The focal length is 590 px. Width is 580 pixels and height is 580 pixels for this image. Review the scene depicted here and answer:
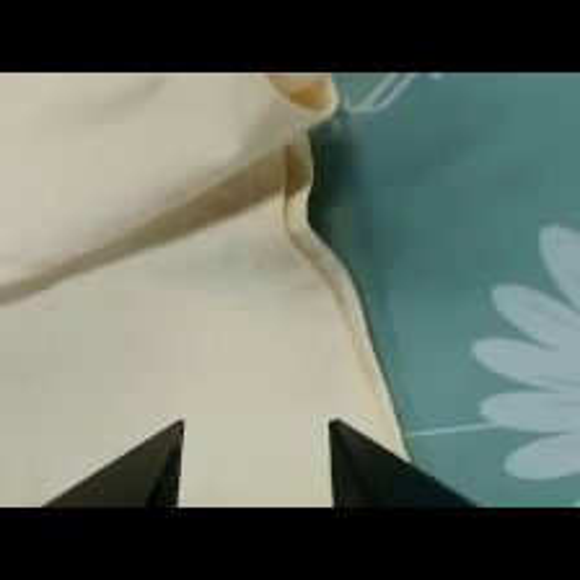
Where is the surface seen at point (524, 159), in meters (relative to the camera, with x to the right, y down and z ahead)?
(0.079, -0.047, 0.172)

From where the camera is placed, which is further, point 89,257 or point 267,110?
point 89,257

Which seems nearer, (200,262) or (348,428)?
(348,428)

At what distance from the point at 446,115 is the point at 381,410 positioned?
10.8cm

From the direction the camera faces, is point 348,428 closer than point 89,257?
Yes

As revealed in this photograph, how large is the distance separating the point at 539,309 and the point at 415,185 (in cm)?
5.5

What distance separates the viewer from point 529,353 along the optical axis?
0.190m

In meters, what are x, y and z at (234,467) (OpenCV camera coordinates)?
(-0.008, 0.070, 0.284)

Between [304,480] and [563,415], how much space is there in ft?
0.368

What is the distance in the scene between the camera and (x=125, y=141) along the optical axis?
9.98 inches

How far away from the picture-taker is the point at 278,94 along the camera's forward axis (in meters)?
0.206

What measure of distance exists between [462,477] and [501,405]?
1.36 inches

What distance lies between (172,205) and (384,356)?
0.109 m

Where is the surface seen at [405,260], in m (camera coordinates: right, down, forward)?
(0.052, -0.021, 0.203)

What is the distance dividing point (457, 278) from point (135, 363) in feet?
0.557

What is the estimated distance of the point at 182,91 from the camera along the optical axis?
230 millimetres

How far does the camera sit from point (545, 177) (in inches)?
6.70

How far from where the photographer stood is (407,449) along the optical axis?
0.748ft

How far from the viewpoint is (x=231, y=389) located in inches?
10.64

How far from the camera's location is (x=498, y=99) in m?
0.170

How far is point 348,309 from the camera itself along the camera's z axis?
0.728 ft
